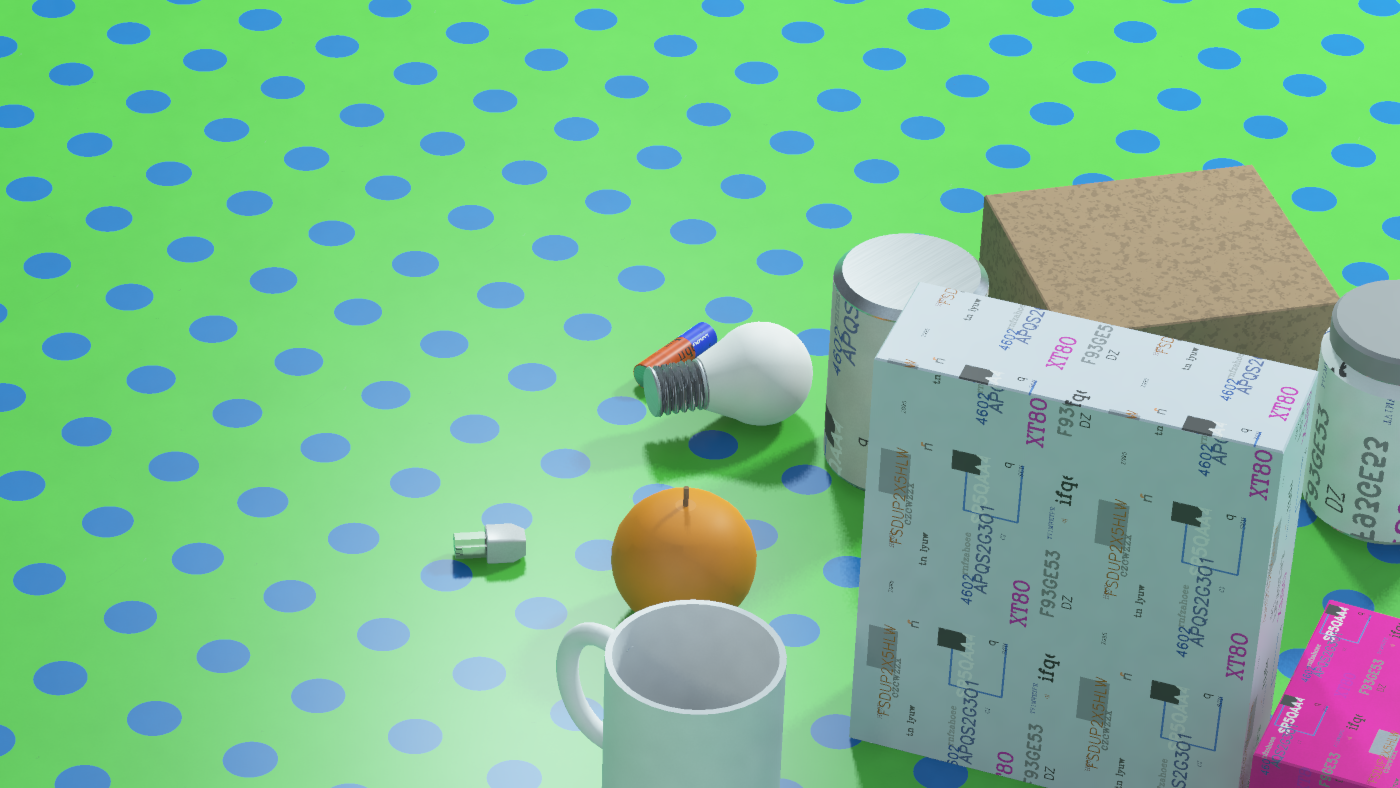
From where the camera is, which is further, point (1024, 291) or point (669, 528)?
point (1024, 291)

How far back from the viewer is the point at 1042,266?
212.4cm

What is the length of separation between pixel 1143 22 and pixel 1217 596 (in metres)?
0.70

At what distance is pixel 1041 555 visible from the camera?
6.026ft

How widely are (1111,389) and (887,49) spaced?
657mm

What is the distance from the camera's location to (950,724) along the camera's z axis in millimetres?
1906

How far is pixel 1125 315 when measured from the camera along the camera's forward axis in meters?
2.09

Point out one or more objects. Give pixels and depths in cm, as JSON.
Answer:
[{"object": "battery", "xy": [679, 349], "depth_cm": 215.2}, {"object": "mug", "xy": [688, 676], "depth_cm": 187.9}]

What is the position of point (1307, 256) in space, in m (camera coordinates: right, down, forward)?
(0.302, -0.068, 2.139)

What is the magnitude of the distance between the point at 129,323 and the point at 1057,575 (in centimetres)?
56.9

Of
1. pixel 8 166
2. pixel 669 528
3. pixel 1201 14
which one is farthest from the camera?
pixel 1201 14

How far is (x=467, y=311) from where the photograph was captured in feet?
7.21

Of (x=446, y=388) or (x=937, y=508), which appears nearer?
(x=937, y=508)

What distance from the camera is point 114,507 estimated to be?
205.4 centimetres

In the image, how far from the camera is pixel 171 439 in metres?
2.10

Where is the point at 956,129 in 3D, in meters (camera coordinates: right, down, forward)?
(0.140, -0.145, 2.355)

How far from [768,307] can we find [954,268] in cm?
18.5

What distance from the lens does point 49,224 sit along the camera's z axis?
2251 millimetres
